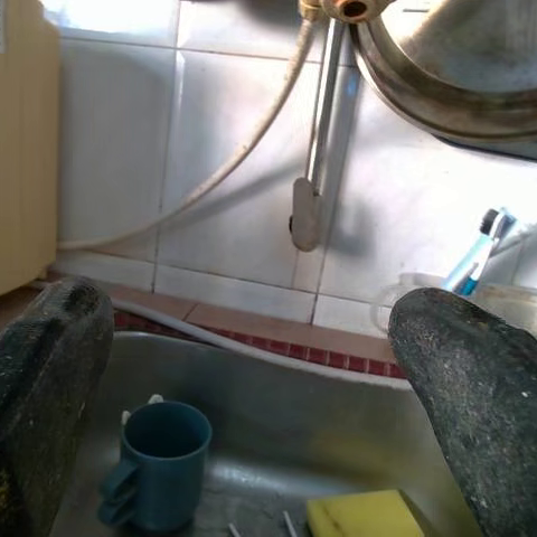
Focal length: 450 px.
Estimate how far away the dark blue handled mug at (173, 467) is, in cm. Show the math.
Real size: about 7.6 cm
Endpoints: (119, 457), (204, 473)
Size in the image = sqrt((204 - 119)^2 + (473 - 457)^2) = 86 px
Distance = focal length * real size / size in the image = 450 * 7.6 / 86 = 39.8 cm
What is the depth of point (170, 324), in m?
0.460
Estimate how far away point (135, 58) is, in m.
0.489
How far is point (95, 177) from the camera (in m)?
0.527
